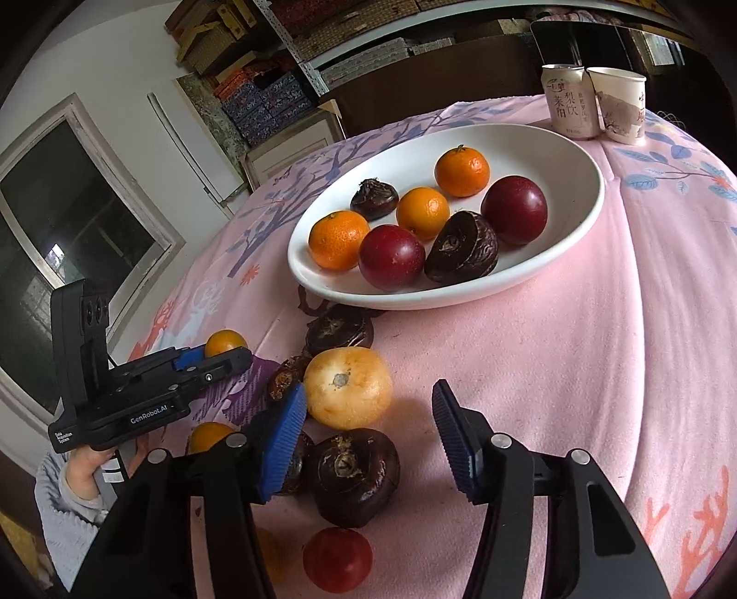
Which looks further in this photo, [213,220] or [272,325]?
[213,220]

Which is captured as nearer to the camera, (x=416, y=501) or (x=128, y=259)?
(x=416, y=501)

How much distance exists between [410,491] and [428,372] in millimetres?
61

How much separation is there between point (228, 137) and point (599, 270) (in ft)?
5.78

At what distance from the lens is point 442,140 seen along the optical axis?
268 mm

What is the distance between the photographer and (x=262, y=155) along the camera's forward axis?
1.23 meters

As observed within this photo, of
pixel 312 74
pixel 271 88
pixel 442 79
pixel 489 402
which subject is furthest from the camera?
pixel 271 88

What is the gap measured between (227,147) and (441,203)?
1.62 m

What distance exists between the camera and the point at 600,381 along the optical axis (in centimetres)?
9.2

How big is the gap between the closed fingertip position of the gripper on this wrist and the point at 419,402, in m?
0.02

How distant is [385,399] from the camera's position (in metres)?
0.13

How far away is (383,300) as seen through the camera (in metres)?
0.13

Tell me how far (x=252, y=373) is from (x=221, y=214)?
143.3 cm

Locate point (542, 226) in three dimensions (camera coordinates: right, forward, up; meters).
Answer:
(0.096, 0.132, 0.049)

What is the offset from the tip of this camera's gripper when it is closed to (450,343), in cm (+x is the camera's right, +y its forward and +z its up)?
(4.1, 1.8, 2.1)

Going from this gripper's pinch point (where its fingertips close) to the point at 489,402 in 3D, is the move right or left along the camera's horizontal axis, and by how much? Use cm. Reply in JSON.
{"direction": "right", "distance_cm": 5.2}

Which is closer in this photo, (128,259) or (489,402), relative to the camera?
(489,402)

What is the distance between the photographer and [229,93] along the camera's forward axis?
3.497 ft

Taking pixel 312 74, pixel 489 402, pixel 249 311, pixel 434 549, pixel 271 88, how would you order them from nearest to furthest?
pixel 434 549, pixel 489 402, pixel 249 311, pixel 312 74, pixel 271 88

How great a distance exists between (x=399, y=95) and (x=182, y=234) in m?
1.18

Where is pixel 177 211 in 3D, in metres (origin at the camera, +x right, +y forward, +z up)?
(-0.953, 1.098, 0.509)

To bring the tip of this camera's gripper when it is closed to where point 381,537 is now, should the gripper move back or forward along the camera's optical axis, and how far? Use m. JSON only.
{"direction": "back", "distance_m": 0.034}

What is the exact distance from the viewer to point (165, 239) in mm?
1125

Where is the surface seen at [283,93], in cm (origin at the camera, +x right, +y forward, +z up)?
(-42.9, 104.3, 109.6)

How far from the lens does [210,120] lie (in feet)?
3.65

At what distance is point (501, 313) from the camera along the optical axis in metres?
0.14

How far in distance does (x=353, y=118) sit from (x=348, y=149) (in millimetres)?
738
